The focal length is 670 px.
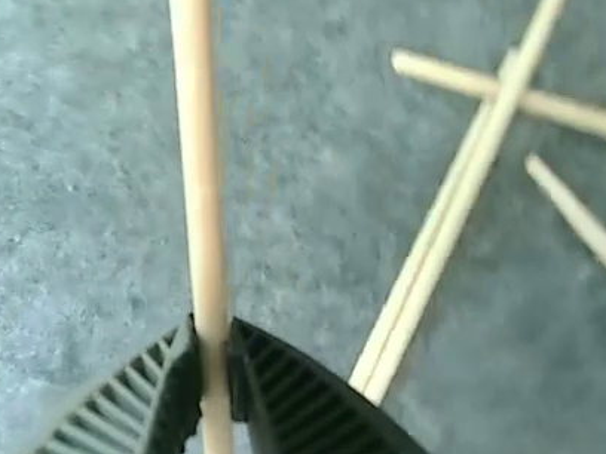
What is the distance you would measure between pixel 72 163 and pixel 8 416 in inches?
3.08

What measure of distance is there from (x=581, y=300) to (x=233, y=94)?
109 mm

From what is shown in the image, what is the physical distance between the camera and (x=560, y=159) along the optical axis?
0.185 m

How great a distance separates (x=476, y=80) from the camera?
0.602ft

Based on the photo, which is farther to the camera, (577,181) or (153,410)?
(577,181)

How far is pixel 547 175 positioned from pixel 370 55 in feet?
0.187

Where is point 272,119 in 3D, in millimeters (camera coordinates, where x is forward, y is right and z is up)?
(188, -8, 30)

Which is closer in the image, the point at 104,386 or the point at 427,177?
the point at 104,386

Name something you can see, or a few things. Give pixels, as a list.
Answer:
- chopstick (193, 144)

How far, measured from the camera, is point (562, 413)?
0.618ft

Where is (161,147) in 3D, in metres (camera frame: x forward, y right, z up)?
(0.191, -0.041, 0.023)

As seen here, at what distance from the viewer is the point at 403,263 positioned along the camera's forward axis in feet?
0.617

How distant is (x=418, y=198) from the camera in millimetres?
187

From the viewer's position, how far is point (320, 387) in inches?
4.26

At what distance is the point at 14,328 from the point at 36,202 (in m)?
0.038

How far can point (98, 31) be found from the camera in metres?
0.189

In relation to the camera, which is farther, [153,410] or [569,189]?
[569,189]

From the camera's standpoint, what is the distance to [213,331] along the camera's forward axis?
127mm
